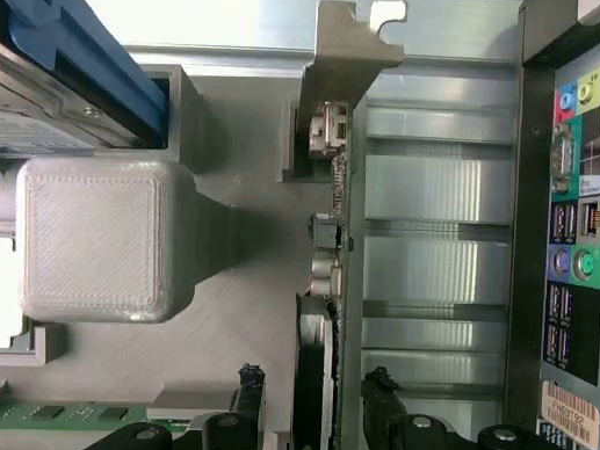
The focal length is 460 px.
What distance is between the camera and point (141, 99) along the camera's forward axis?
0.512ft

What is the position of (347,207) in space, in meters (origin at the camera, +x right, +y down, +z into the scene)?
(0.015, -0.005, 0.141)

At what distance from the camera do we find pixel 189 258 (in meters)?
0.086

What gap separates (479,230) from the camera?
0.226 meters

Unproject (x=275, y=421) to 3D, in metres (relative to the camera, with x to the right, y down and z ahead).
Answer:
(-0.012, 0.095, 0.216)

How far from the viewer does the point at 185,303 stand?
0.278 ft

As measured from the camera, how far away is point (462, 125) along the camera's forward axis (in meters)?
0.227

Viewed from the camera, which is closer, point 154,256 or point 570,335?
point 154,256

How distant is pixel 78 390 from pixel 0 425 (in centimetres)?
3.5

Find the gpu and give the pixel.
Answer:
(337, 171)

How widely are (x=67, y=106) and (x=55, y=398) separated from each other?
0.155m

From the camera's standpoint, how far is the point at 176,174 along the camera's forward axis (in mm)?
81

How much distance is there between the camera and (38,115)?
0.136m

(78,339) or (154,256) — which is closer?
(154,256)

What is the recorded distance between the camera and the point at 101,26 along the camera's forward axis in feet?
0.398

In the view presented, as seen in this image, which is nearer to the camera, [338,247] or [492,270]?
[338,247]

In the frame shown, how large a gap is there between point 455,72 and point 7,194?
22.3 cm

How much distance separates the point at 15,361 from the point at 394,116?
0.689 ft
